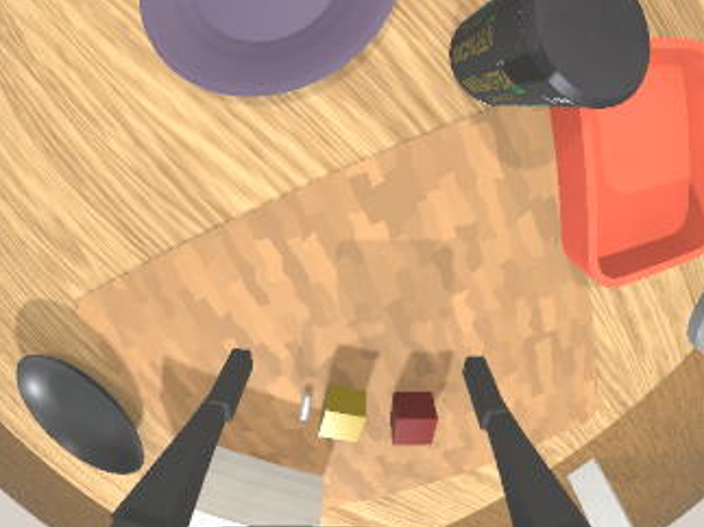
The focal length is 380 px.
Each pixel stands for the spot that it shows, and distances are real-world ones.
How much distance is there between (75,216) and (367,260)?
0.826 ft

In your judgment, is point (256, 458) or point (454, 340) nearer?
point (454, 340)

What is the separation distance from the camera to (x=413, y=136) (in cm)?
23.8

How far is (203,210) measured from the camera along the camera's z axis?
259mm

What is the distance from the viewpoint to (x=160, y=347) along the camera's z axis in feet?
1.011

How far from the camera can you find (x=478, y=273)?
27.5 centimetres

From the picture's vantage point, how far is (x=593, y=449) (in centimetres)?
147.1

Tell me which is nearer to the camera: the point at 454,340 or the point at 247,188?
the point at 247,188

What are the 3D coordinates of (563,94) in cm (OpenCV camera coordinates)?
(8.0, -6.3, 11.7)

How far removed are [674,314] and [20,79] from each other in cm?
67.8

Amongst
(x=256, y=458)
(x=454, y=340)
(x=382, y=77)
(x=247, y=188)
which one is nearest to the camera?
(x=382, y=77)

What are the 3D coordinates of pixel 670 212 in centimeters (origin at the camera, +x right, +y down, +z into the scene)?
(28.3, -4.0, 24.9)

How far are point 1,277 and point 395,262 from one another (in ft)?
1.379

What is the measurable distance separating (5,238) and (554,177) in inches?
20.00

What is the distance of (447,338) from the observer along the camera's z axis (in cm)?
29.8

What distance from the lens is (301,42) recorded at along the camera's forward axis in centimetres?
20.7

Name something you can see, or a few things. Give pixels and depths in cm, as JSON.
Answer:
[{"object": "block", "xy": [256, 495], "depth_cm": 32.1}, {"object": "bowl", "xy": [79, 414], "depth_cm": 35.4}, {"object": "tray", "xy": [644, 168], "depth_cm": 23.5}, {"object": "cube", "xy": [413, 419], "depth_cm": 28.9}, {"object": "can", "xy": [554, 40], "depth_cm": 10.5}]

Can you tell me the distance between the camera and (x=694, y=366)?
4.246 feet
